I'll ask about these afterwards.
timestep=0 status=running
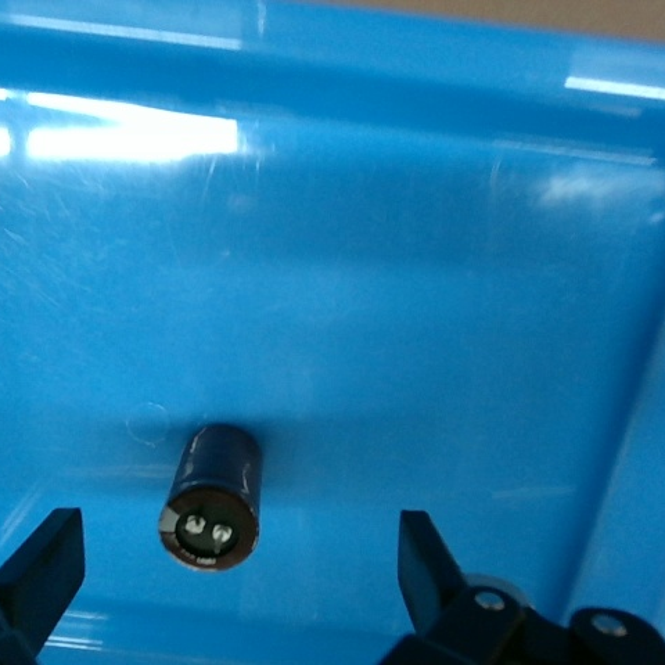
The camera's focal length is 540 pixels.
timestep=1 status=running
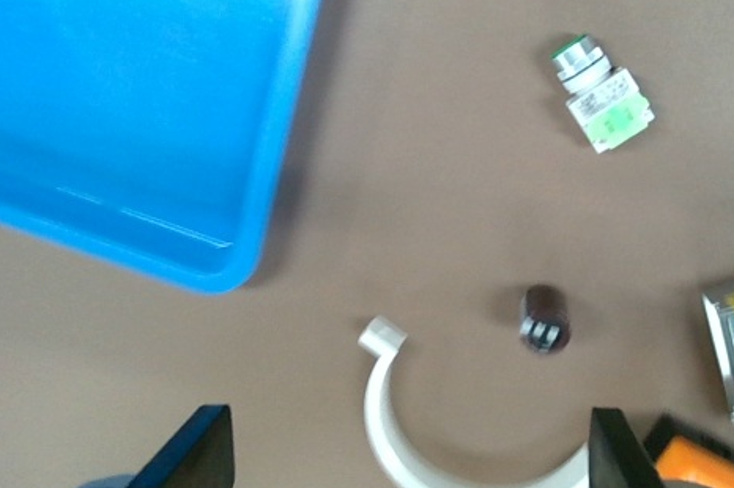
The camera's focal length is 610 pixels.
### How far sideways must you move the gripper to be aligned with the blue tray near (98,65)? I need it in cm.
Roughly 21.8 cm to the left for the blue tray near (98,65).

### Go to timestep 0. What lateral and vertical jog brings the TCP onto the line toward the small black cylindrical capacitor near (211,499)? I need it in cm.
0.8 cm to the left and 1.6 cm up to line up with the small black cylindrical capacitor near (211,499).

